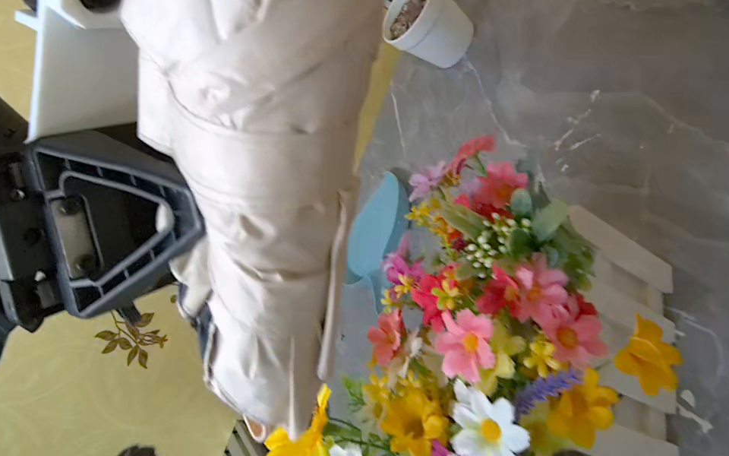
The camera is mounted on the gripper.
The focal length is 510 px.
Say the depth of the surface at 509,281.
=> 9.7 inches
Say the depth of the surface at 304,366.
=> 6.5 inches
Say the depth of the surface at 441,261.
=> 10.9 inches
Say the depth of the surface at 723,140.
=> 14.3 inches
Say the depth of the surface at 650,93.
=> 16.4 inches
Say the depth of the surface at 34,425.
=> 23.9 inches
